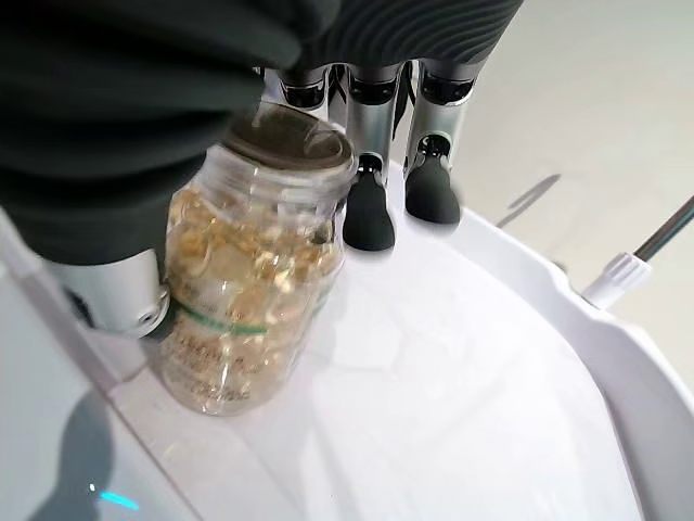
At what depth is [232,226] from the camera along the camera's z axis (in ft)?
0.32

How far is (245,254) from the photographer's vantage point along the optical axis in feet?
0.32

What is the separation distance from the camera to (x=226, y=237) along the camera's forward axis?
0.10 m

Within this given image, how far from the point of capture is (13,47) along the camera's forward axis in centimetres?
3.4

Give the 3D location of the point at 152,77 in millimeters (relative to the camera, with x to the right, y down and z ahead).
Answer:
(-24, -23, 42)

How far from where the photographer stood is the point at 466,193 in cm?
58.2

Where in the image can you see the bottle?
(254, 292)

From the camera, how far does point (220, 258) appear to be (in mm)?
97

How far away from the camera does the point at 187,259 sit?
9.7 centimetres

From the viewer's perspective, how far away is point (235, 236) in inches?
3.83
